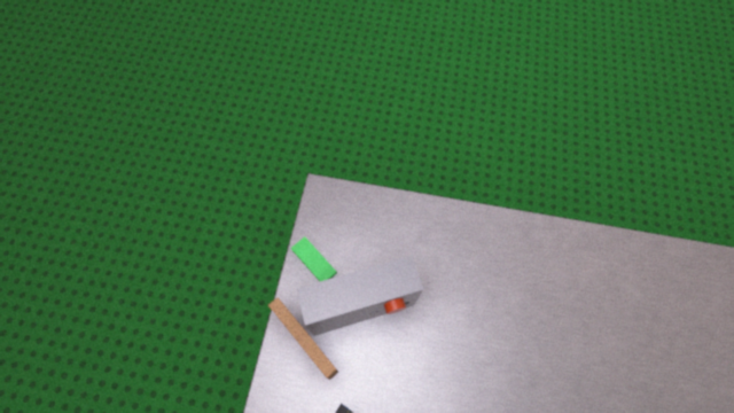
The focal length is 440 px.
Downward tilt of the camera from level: 67 degrees
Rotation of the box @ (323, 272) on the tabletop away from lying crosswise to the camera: 47 degrees
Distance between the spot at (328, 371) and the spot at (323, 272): 189 millimetres
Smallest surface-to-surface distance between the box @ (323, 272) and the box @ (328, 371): 75 millimetres
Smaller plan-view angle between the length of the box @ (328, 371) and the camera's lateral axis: 48 degrees
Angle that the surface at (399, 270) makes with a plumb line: 90 degrees
